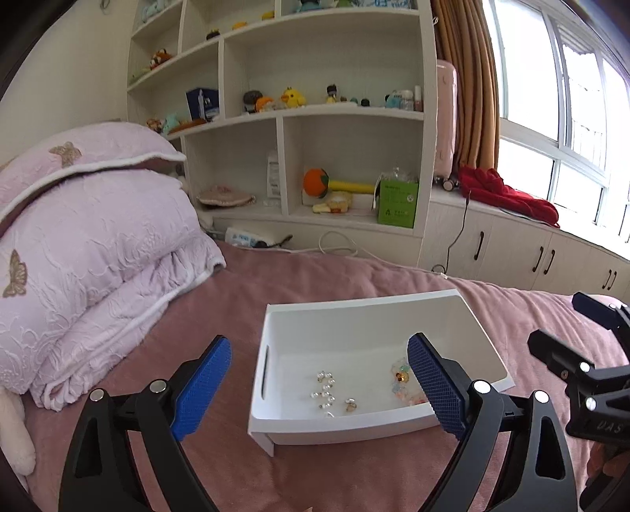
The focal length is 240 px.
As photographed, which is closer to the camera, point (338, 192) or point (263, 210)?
point (338, 192)

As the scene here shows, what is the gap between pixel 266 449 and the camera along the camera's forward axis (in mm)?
220

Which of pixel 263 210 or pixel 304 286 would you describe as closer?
pixel 304 286

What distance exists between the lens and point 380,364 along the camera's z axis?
34.8 centimetres

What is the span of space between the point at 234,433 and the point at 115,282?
319 millimetres

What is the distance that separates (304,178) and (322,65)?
1.204 ft

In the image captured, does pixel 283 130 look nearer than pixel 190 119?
Yes

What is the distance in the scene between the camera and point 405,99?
1.455 feet

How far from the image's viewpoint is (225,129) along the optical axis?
70.4cm

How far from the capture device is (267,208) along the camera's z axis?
74.1 centimetres

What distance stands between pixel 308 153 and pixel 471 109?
91.5 cm

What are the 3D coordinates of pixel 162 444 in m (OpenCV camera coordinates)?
(-0.045, 0.050, 0.046)

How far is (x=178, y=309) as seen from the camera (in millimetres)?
449

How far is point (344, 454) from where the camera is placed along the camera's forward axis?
9.15 inches

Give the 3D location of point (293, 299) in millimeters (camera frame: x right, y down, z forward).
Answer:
(-47, 53, 468)

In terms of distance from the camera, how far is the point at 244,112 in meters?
0.625

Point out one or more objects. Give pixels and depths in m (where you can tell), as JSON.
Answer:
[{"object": "white box", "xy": [366, 306], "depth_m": 0.325}, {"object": "cable", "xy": [338, 245]}, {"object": "colourful bead bracelet", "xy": [402, 381]}, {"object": "small gold earring", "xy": [350, 404], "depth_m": 0.297}, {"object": "green box", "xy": [397, 204], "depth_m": 0.565}, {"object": "pearl bracelet", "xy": [325, 388]}]

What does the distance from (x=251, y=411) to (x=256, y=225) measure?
0.601 meters
